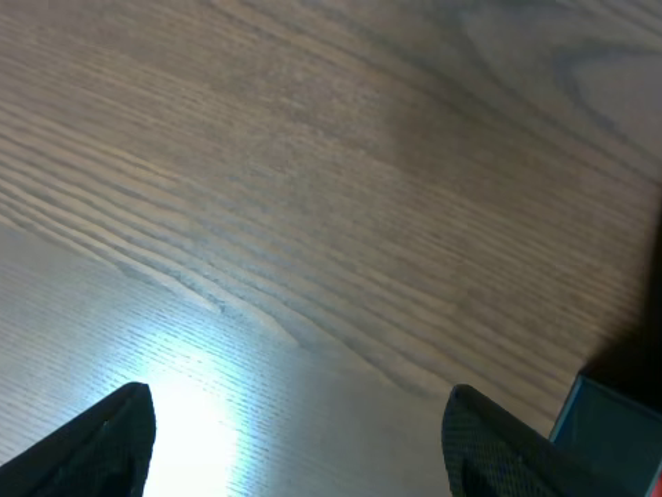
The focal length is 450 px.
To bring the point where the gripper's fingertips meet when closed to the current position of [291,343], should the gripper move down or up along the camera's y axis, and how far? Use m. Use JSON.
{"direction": "down", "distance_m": 0.033}

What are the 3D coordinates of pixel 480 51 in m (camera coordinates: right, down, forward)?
(0.102, -0.135, 0.316)

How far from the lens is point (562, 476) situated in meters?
0.061

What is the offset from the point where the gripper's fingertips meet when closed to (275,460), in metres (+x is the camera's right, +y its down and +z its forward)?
(-0.032, 0.118, 0.223)

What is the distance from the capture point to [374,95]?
313mm

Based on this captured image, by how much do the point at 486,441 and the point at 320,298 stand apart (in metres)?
0.241

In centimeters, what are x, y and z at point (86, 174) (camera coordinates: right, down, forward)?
(-17.4, -5.2, 30.4)

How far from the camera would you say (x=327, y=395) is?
1.044ft

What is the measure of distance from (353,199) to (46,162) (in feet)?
0.722

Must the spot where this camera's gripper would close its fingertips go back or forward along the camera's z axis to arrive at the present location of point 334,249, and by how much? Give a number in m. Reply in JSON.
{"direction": "forward", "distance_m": 0.220}

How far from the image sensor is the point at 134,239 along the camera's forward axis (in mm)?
307

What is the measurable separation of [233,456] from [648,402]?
29.5 centimetres

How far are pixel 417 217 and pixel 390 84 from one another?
93 mm

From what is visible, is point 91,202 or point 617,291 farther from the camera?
point 617,291

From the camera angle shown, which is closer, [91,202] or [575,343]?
[91,202]

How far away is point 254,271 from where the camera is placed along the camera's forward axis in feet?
1.025

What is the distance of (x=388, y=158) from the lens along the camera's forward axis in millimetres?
315

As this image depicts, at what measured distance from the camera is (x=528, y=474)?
0.064 m

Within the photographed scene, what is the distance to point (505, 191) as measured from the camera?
32.0 cm

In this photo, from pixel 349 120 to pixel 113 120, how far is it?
0.166 metres

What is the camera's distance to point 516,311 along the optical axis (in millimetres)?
323

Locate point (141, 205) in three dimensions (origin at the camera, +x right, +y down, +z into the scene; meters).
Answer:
(-0.134, -0.031, 0.307)

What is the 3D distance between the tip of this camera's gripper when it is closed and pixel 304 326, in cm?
22.2

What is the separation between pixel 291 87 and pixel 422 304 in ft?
0.579
